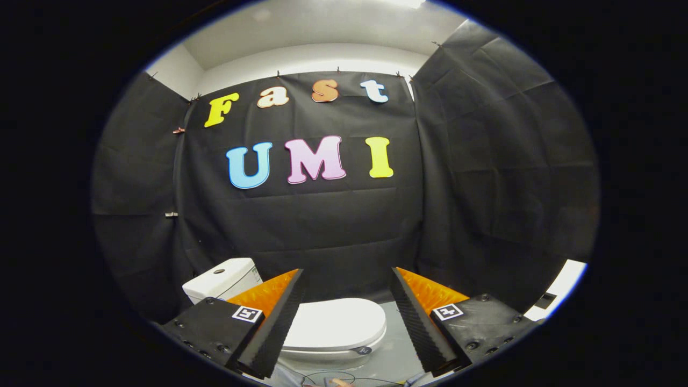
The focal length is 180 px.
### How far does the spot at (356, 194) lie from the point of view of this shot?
0.954 meters

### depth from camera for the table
not in this picture

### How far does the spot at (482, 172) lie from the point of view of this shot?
0.642 meters

